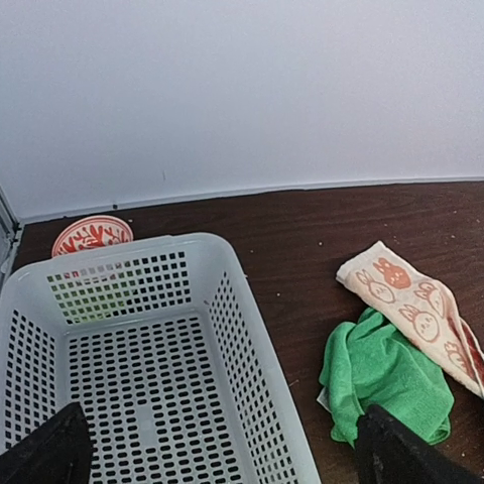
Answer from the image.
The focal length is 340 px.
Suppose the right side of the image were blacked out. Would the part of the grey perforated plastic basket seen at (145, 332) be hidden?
no
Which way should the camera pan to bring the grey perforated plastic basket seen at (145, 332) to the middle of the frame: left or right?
left
